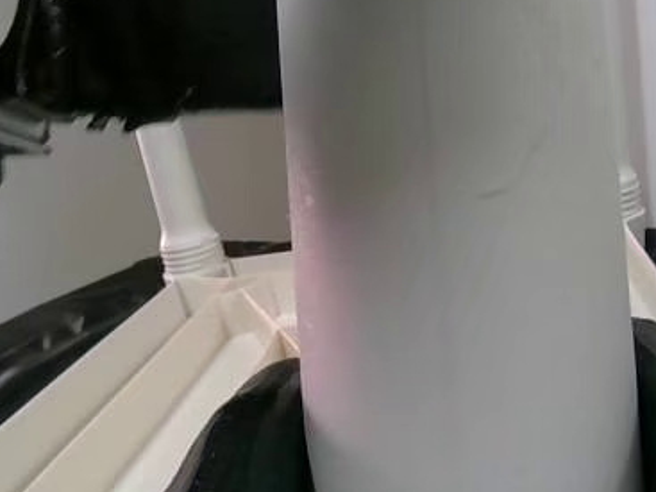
Input: Does the camera see pixel <412, 439> from a shorter distance than pixel <651, 50>?
Output: yep
Input: What's the depth of pixel <458, 475> in this frame?
Output: 6.4 centimetres
Input: Distance of pixel <578, 36> from the lens?
Output: 6.7 centimetres
